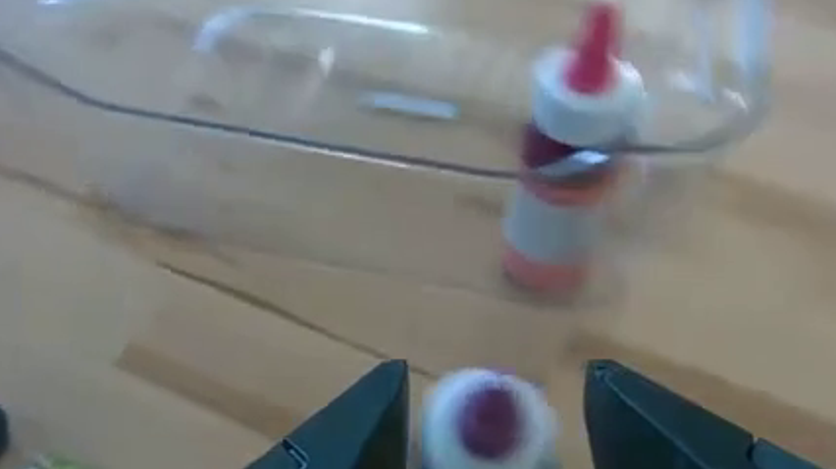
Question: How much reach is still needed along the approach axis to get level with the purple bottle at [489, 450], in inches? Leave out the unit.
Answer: 0.5

